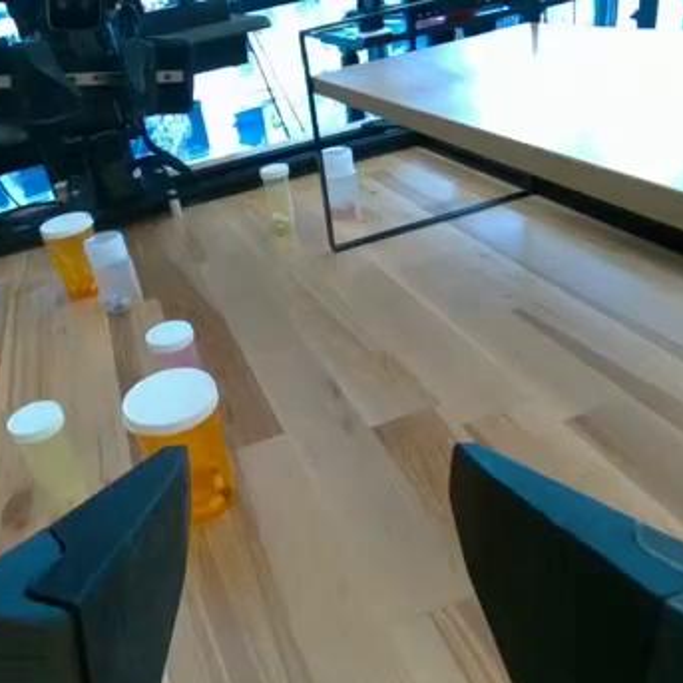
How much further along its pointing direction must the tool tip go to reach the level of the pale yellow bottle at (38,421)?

About 18 cm, forward only.

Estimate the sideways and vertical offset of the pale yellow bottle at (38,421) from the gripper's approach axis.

Shift 12 cm to the left and 8 cm down.

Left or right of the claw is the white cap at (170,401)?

The white cap at (170,401)? left.

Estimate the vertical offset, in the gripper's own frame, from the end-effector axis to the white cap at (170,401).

In the gripper's frame, the vertical correction needed to align with the white cap at (170,401) is 7 cm down.

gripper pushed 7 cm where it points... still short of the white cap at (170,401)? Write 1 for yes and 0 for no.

1

